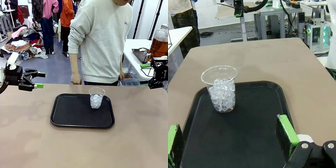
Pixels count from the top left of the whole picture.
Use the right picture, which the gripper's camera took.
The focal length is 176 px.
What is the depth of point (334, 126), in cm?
35.2
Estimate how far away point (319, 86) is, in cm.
49.8
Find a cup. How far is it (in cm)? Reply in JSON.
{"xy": [220, 89], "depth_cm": 42.8}
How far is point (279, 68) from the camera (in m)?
0.625
